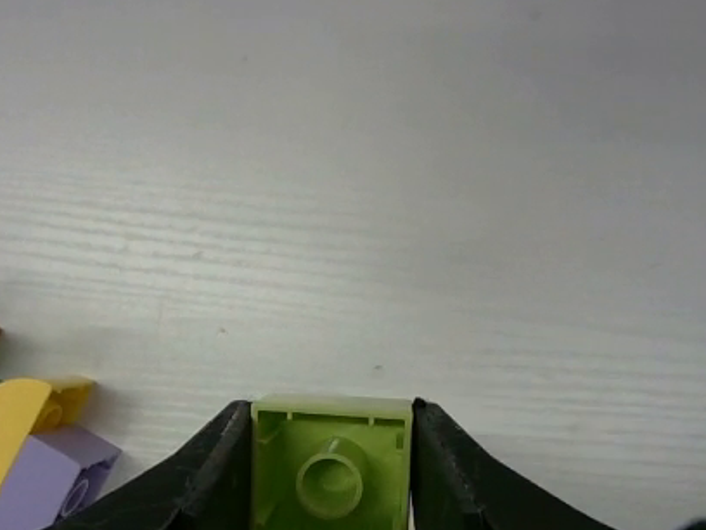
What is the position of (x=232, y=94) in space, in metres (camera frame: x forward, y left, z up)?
(0.237, 0.041, 0.058)

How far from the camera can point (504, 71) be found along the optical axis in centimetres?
23.4

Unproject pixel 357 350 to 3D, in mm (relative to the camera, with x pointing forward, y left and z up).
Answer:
(224, -1, -28)

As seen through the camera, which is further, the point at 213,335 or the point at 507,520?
the point at 213,335

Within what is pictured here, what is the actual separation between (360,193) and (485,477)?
0.146m

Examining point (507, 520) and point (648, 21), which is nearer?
point (507, 520)

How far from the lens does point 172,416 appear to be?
223 mm

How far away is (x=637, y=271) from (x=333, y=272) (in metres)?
0.099

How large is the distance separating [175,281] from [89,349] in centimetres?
3.8

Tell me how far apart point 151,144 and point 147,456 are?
10.6 centimetres

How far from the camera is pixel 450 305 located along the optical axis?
0.225 m

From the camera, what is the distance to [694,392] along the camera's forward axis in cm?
21.8

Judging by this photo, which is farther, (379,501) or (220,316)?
(220,316)

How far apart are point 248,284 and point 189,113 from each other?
2.47 inches

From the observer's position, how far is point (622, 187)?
0.747 ft

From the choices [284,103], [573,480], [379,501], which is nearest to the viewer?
[379,501]

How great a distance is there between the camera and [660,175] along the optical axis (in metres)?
0.228

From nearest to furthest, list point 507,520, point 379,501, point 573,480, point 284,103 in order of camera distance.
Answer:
point 507,520, point 379,501, point 573,480, point 284,103

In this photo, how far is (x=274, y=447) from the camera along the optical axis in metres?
0.131

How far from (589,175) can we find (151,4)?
0.528 feet

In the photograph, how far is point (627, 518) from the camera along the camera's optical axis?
8.39 inches

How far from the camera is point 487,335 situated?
0.223 metres

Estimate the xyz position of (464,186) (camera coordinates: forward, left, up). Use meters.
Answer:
(0.230, -0.037, 0.026)
